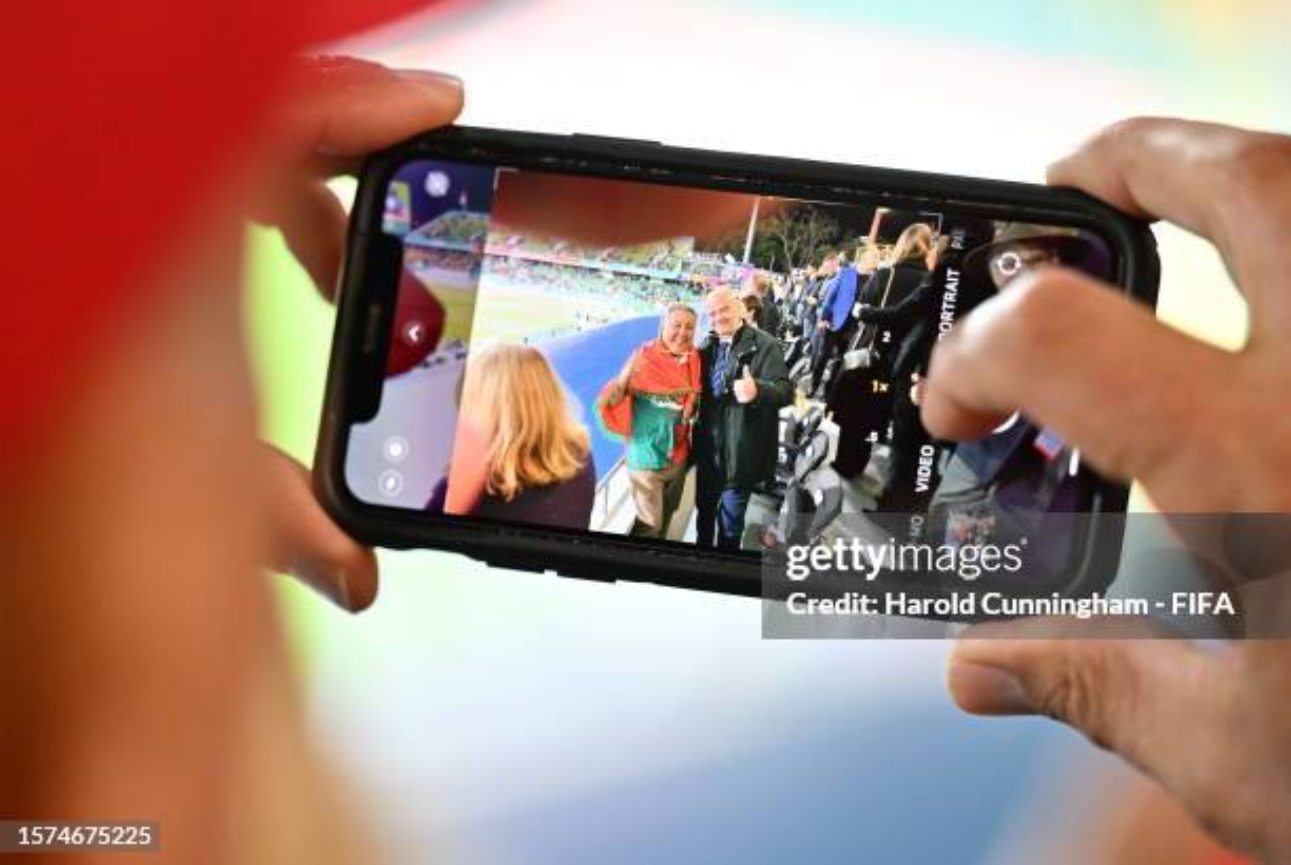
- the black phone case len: 0.155 m.
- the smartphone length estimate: 0.153 m.
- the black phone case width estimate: 0.083 m.
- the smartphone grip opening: 0.080 m.
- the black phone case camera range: 0.356 m.
